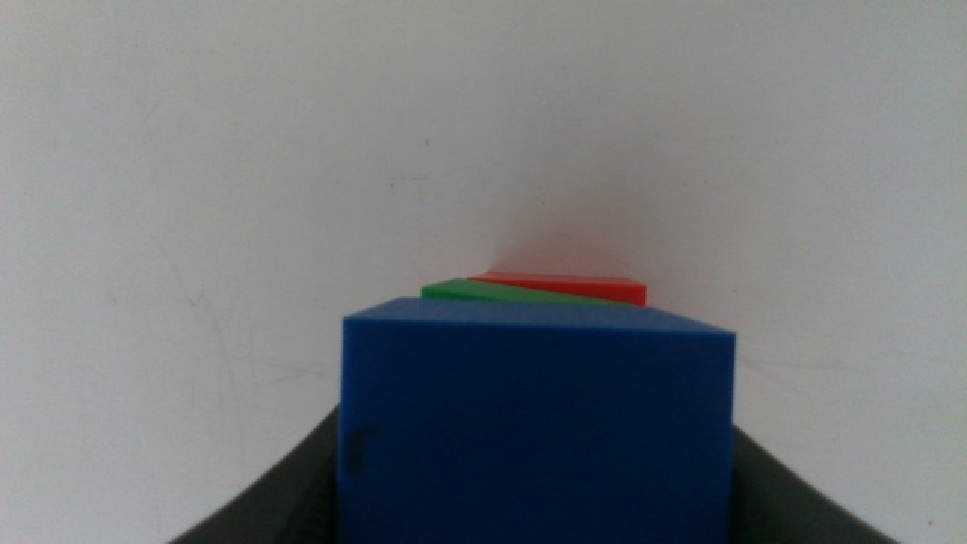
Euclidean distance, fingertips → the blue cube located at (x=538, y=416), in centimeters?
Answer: approx. 2.7 centimeters
